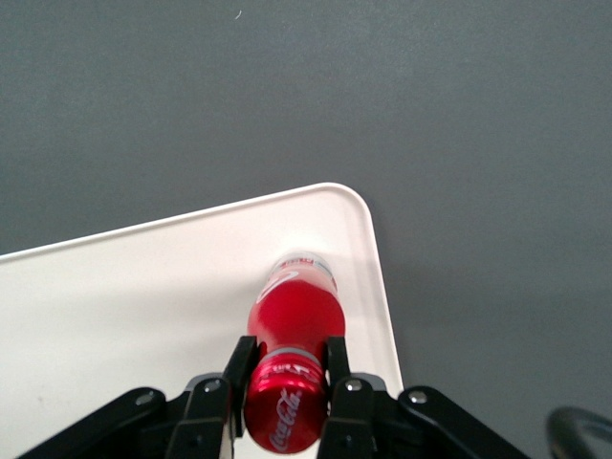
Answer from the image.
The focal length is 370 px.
Seen from the camera, the pale tray @ (125, 306) lies further off than the coke bottle @ (290, 369) by about 19.2 cm.
Seen from the camera, the spot at (480, 407) lies further off than the spot at (158, 30) by about 7.3 cm.
Seen from the camera, the spot at (128, 377) lies further off than the spot at (419, 414) by about 21.9 cm.
In camera coordinates, the spot at (137, 161) has a depth of 28.1 cm.
The spot at (489, 167) appears at a camera distance of 29.6 cm.
